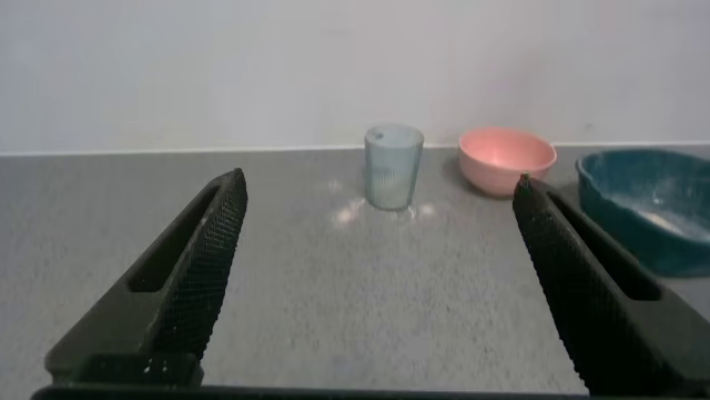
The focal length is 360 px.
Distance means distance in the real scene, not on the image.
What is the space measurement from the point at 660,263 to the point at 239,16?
0.695 metres

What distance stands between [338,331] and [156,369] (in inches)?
13.06

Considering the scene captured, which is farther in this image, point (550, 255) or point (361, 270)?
point (361, 270)

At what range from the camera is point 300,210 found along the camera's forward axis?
551 millimetres

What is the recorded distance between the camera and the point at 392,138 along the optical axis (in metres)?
0.554

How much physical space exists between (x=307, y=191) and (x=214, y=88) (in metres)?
0.272

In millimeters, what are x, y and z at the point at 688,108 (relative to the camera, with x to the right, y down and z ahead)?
(661, -175, 689)

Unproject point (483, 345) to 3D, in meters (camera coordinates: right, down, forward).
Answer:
(0.136, 0.147, 0.360)

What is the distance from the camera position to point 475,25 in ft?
2.002

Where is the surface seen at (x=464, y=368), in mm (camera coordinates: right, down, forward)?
(111, 161, 339)

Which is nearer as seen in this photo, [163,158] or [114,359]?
[114,359]

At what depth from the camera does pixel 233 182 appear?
0.361 feet

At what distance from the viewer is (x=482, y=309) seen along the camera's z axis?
0.395 m

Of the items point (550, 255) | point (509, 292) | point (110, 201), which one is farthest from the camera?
point (110, 201)

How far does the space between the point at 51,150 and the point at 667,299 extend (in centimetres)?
93.8

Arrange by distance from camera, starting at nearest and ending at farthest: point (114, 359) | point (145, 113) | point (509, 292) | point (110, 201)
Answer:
point (114, 359)
point (509, 292)
point (110, 201)
point (145, 113)

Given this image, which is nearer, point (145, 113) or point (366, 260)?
point (366, 260)

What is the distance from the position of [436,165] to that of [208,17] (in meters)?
0.473

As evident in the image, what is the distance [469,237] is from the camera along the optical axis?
0.496 m

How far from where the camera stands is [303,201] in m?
0.571

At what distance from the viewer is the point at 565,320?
0.089m

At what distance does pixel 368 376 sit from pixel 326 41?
1.734ft

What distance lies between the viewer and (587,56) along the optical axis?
638mm
